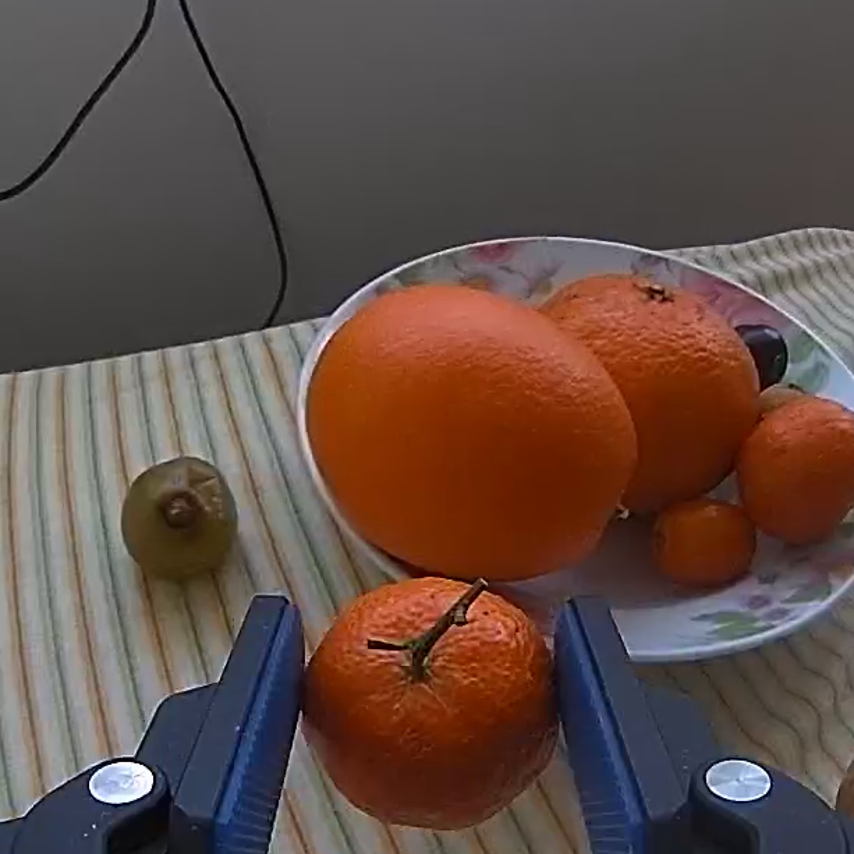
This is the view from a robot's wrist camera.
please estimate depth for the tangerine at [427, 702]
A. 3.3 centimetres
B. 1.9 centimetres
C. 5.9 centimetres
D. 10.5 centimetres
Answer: D
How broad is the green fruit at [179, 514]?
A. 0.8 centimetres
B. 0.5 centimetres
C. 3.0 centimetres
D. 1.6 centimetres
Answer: C
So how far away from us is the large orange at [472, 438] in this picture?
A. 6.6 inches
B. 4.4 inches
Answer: A
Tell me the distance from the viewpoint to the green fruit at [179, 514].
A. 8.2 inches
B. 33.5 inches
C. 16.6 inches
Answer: A
